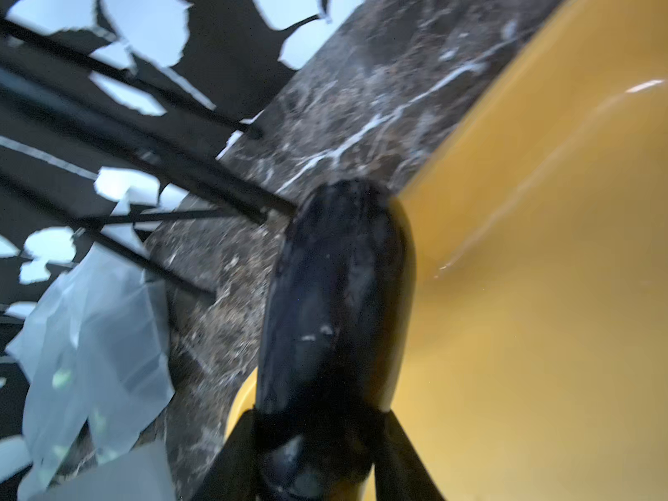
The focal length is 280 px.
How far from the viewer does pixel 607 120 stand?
175 millimetres

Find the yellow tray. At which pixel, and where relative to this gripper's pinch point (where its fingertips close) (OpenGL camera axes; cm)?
(567, 304), offset (13.6, 2.5, -7.2)

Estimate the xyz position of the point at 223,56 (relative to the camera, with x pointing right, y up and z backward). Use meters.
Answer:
(-0.133, 0.216, -0.332)

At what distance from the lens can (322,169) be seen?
0.972 ft

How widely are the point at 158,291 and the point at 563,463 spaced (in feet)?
1.49

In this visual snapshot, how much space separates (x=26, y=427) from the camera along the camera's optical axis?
449 mm

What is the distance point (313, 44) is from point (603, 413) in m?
0.41

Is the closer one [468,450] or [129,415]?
[468,450]

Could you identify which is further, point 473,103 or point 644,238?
point 473,103

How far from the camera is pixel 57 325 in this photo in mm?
505

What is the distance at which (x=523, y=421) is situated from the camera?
0.538 ft

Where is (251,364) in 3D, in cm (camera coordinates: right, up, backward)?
(-8.7, -11.2, -28.6)

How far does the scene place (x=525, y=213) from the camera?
185mm

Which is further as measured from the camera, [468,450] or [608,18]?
[468,450]

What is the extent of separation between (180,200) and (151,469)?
0.37 m

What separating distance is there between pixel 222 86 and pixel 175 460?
43.7 centimetres

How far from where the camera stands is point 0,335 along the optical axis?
59.4 cm

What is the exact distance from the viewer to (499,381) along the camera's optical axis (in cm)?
17.3
